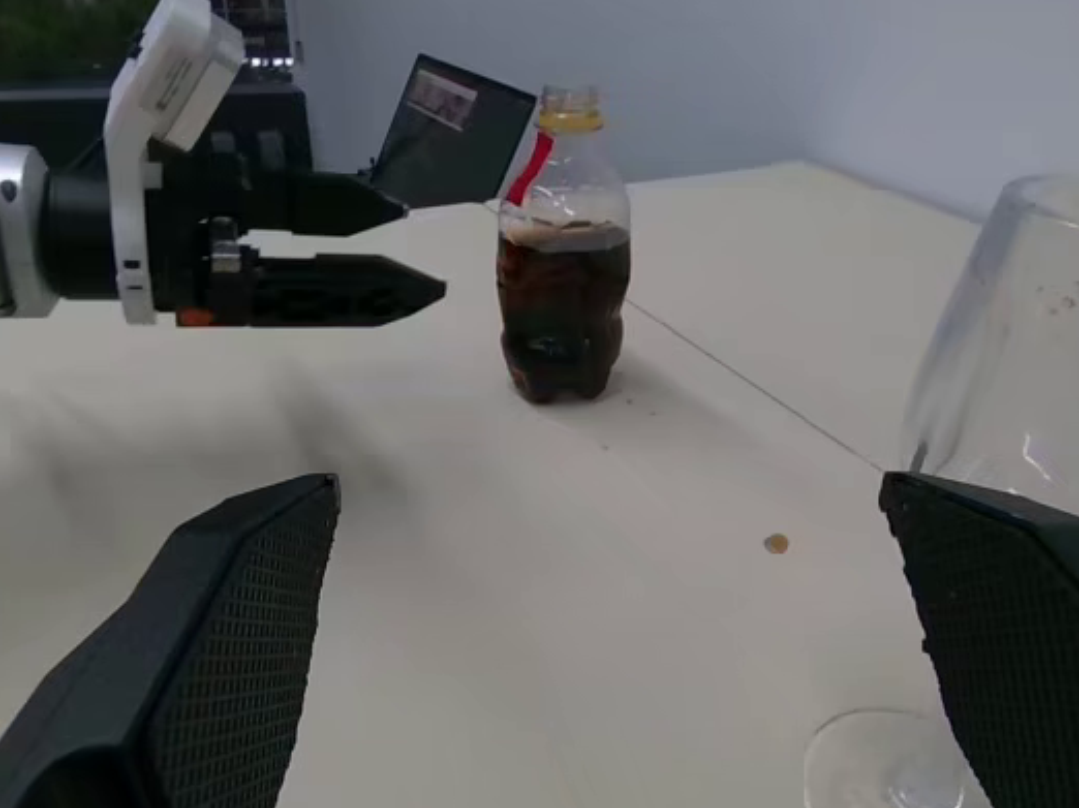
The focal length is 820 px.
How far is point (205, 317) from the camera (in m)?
0.310
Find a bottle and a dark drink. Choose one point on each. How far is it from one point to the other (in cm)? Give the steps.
Bottle: at (565, 215), depth ≈ 37.7 cm
Dark drink: at (565, 277), depth ≈ 38.6 cm
Difference in the image plane ≈ 2.7 cm
Depth difference = 38.6 − 37.7 = 0.9 cm
Straight-line distance = √(difference in the image plane² + depth difference²) = √(2.7² + 0.9²) = 2.8 cm
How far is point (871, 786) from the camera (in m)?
0.243
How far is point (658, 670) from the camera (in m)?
0.277
